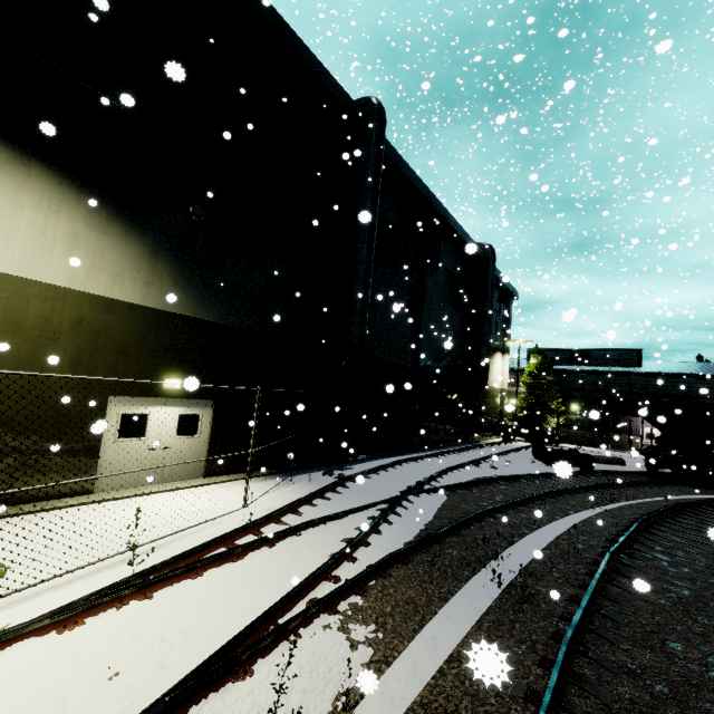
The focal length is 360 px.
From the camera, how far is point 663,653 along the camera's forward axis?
4.91 meters

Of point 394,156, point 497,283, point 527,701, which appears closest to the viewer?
point 527,701

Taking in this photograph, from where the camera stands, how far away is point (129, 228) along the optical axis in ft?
31.3

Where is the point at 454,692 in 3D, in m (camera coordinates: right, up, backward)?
(1.09, -3.74, -3.99)

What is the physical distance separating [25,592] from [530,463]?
22668 millimetres

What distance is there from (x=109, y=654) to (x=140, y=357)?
7475mm

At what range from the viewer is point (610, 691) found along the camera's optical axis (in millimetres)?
4133

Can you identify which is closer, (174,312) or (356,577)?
(356,577)

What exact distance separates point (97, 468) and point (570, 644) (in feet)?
34.4

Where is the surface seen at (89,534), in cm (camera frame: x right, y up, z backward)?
(-525, -350, -702)

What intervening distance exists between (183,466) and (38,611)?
662 cm

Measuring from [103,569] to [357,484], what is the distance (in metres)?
7.29

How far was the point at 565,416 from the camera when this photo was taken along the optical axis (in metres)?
34.2

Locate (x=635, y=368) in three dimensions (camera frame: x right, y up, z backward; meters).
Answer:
(28.14, -1.18, -36.09)

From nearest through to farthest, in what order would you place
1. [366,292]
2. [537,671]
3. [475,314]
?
[537,671] < [366,292] < [475,314]

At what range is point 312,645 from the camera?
14.3 ft

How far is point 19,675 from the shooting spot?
11.6 ft

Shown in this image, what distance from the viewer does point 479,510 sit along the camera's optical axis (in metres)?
9.86

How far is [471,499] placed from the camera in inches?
465

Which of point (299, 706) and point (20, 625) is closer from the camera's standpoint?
point (299, 706)

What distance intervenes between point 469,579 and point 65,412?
31.7ft

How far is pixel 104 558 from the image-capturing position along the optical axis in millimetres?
5941

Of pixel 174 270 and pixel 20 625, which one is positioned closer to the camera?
pixel 20 625
